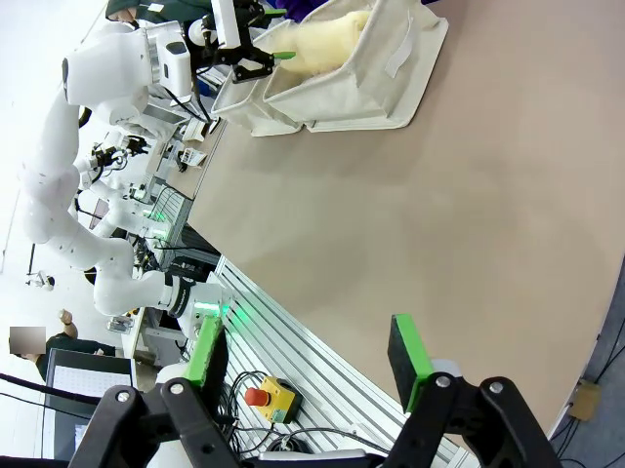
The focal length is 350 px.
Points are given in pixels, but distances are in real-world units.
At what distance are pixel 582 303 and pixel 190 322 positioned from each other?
101.4 centimetres

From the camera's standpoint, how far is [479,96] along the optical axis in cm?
38.8

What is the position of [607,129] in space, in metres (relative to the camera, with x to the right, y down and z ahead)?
(0.288, -0.111, 0.248)

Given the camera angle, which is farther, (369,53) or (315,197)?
(315,197)

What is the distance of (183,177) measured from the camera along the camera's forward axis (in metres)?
2.140

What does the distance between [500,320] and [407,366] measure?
0.237 meters

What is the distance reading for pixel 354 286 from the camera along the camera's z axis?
46.4 centimetres

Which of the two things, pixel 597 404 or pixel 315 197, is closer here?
pixel 315 197

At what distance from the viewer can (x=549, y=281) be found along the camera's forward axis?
27.0 cm

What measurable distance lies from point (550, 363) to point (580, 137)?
0.721ft

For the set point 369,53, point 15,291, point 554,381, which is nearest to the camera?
point 554,381

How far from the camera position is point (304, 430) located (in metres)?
0.630

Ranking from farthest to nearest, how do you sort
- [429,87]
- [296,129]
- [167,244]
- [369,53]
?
[167,244] → [296,129] → [429,87] → [369,53]

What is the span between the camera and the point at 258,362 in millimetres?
844

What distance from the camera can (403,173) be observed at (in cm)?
45.6

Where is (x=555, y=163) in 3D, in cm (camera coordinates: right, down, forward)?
(24.1, -7.8, 29.1)

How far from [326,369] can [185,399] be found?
0.605 meters

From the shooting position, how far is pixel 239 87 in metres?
0.866

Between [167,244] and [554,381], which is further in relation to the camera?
[167,244]

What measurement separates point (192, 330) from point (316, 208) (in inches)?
26.53

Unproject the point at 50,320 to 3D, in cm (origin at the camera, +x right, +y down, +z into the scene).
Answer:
(-334.5, 99.9, 353.5)

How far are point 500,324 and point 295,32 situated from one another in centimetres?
50.0

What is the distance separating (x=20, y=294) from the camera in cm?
340.4
